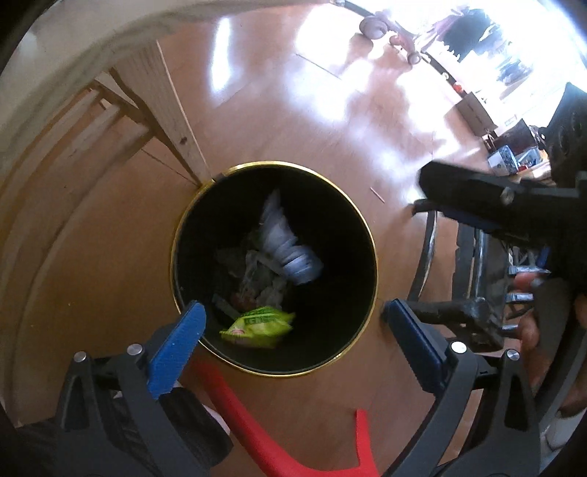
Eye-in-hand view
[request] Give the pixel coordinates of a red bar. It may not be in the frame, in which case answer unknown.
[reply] 245,425
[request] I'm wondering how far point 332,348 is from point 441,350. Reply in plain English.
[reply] Best guess: 22.9 centimeters.
